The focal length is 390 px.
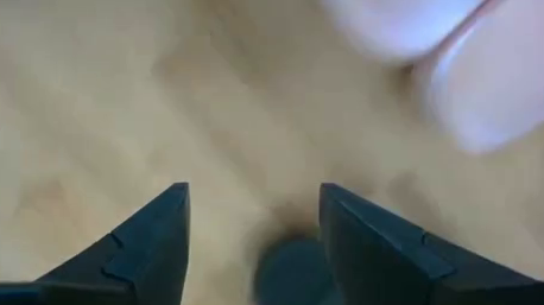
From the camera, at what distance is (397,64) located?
272 mm

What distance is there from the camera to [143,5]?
21.9 centimetres

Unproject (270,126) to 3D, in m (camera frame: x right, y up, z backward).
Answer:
(-0.002, 0.018, -0.272)

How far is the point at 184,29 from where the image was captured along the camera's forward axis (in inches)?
9.10

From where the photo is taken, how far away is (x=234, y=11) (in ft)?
0.765

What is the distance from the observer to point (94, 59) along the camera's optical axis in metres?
0.226

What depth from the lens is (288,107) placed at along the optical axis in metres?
0.268

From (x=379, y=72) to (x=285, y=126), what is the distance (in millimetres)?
74

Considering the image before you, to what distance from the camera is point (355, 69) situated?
0.267 m

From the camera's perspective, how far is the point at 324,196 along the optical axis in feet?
0.350

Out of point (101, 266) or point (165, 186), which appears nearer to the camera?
point (101, 266)

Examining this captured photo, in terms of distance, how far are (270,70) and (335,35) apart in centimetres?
4.8

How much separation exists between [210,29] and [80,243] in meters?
0.186

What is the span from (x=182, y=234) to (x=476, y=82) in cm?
26.0

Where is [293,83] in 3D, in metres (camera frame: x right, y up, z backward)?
(0.014, 0.047, -0.262)

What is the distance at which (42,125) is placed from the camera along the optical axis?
0.772 feet

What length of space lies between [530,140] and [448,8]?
6.03 inches

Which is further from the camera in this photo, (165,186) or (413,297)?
(165,186)

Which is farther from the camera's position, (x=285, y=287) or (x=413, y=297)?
(x=285, y=287)

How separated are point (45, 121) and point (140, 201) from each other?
8.5 cm

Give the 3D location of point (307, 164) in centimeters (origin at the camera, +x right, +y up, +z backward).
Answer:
(2.5, -0.9, -29.1)
